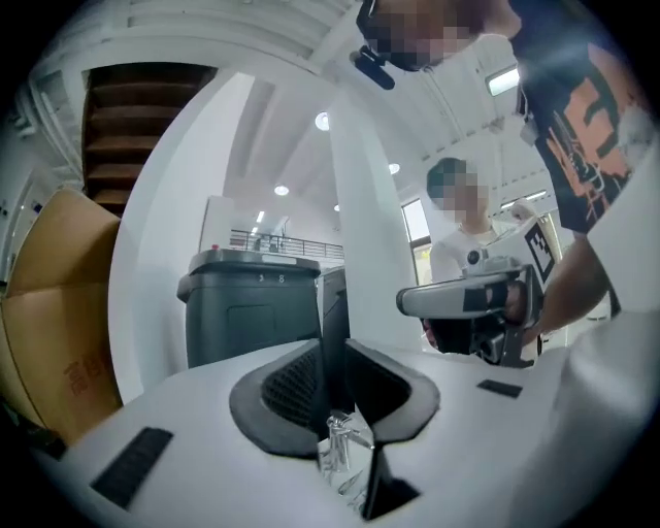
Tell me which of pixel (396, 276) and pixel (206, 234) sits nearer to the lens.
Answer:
pixel (396, 276)
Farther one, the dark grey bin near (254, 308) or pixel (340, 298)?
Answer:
pixel (340, 298)
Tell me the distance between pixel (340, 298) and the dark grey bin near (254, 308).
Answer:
around 54.4cm
